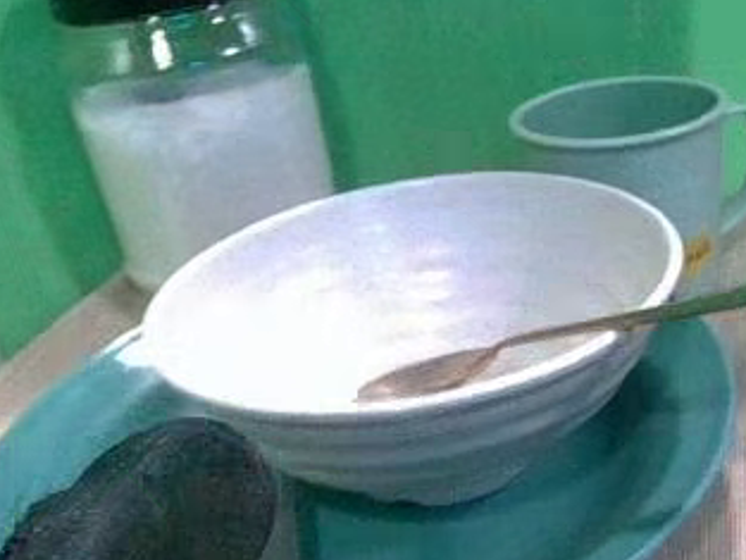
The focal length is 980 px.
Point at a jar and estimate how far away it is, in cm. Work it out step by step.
Location: (194, 101)
Edges: (78, 124), (306, 64)
Size in the image = √((306 - 78)² + (124 - 64)²) = 236 px
Physical size ≈ 10.3 cm
Depth = focal length × physical size / size in the image = 980 × 10.3 / 236 = 42.8 cm
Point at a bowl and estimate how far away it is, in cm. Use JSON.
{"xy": [342, 289], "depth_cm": 33.5}
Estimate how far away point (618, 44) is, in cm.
46.2
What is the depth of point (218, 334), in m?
0.291
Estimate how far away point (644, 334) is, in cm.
24.1
